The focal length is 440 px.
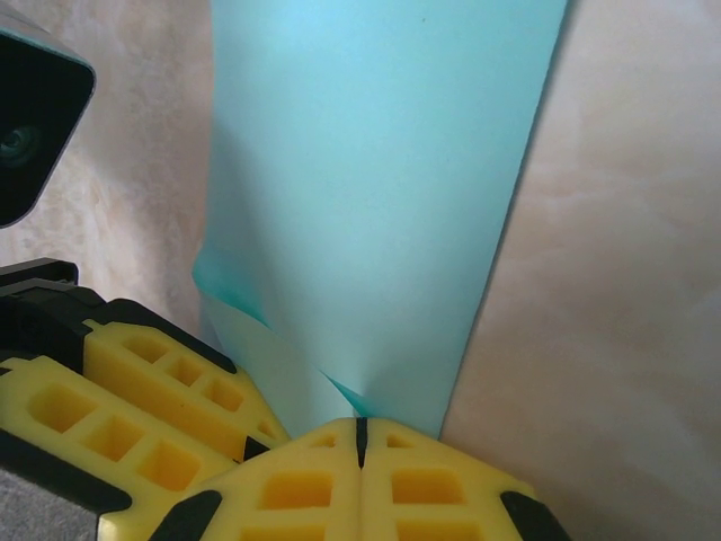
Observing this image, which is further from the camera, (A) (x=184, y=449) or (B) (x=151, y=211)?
(B) (x=151, y=211)

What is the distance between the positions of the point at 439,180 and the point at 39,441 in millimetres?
82

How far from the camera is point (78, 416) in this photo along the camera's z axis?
0.087 meters

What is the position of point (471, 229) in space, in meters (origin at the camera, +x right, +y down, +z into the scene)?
(0.019, -0.008, 0.074)

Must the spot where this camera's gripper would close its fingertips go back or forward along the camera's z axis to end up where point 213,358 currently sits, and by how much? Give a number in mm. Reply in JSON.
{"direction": "forward", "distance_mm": 32}

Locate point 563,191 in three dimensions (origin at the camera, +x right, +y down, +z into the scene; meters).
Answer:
(0.029, -0.012, 0.063)

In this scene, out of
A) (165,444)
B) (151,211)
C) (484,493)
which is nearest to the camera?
(484,493)

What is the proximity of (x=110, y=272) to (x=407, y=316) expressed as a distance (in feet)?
0.595

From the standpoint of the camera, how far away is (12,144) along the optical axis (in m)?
0.091

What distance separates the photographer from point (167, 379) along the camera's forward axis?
107 millimetres

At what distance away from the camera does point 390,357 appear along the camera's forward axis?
9.2cm

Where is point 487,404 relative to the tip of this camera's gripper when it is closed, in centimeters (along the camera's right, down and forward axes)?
(2.1, -1.3, -1.6)

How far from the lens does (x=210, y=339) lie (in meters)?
0.148

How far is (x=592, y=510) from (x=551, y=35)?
0.070 m

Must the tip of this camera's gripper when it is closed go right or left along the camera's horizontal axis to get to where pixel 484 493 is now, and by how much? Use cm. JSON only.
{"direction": "right", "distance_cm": 1.7}

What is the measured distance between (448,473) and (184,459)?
0.054 metres

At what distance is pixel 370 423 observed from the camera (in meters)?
0.087

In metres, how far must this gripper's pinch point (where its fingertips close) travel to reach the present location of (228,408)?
0.044

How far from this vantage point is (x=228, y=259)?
0.132m

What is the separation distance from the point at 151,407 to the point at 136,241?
100 millimetres

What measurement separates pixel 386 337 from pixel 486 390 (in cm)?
2.3

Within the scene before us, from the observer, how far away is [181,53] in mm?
135

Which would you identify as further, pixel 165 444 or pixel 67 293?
pixel 67 293

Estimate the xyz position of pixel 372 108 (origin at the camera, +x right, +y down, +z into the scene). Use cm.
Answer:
(0.2, -3.2, 8.6)

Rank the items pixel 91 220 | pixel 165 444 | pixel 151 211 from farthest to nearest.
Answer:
pixel 91 220, pixel 151 211, pixel 165 444

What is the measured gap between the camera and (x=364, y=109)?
8.7 centimetres
